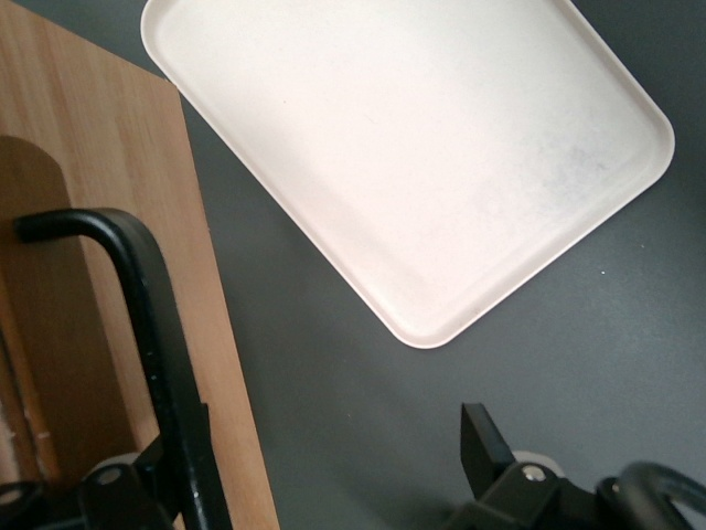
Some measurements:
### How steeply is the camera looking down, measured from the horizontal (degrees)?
77°

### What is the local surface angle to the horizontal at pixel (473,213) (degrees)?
0°

